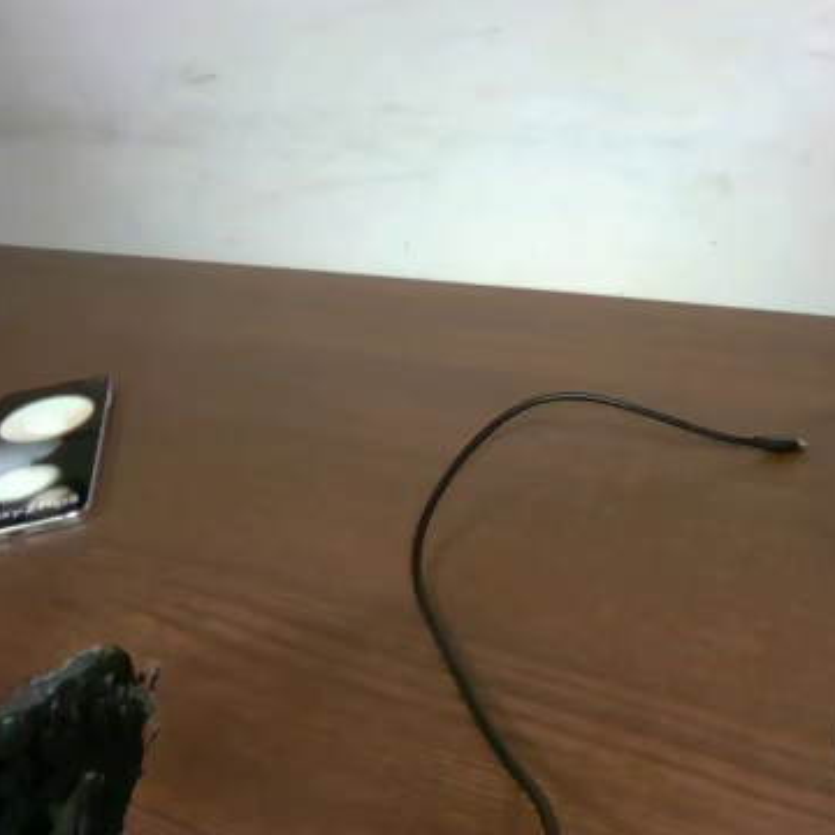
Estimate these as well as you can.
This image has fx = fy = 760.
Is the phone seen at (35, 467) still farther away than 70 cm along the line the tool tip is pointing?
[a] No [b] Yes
a
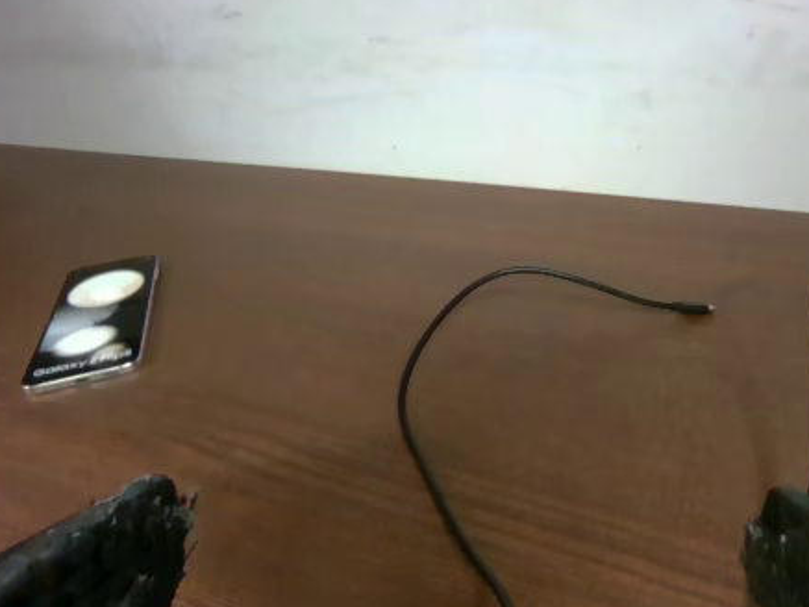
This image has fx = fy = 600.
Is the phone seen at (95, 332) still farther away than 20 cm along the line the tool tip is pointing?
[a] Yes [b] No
a
